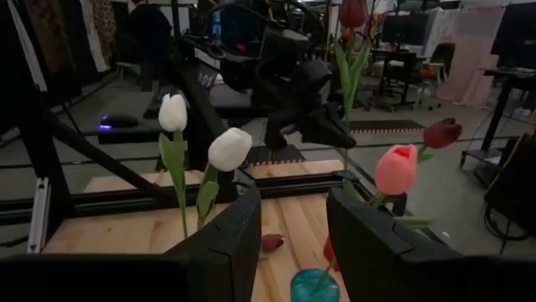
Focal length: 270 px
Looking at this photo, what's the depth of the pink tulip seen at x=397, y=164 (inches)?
Roughly 8.2 inches.

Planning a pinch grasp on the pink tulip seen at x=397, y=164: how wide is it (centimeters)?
Roughly 3.0 centimeters.

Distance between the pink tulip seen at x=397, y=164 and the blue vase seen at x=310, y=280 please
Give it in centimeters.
Roughly 23.1 centimeters.

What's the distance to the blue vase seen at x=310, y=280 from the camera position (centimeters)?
Roughly 36.6 centimeters.

